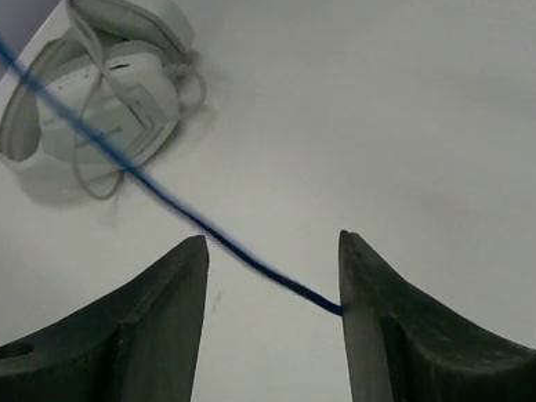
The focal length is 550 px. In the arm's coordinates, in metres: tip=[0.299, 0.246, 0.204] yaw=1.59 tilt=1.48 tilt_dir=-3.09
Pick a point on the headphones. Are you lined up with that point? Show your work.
Headphones: at (142, 31)
Spot straight below the gripper: (428, 389)
Gap right in the picture ≈ -0.160 m
Gap up in the picture ≈ 0.263 m
Picture right, in the arm's axes = (cos(yaw), sin(yaw)) = (cos(1.59), sin(1.59)) = (-0.019, 1.000)
Picture up, in the arm's axes = (-sin(yaw), cos(yaw)) = (-1.000, -0.019)
Move = gap right * picture right + gap up * picture up = -0.160 * (-0.019, 1.000) + 0.263 * (-1.000, -0.019) = (-0.260, -0.165) m
New position = tip + move = (0.299, 0.246) + (-0.260, -0.165) = (0.039, 0.081) m
Distance to move = sqrt((-0.260)^2 + (-0.165)^2) = 0.308 m
Lined up (within 0.02 m)? 0.308 >= 0.02, so no
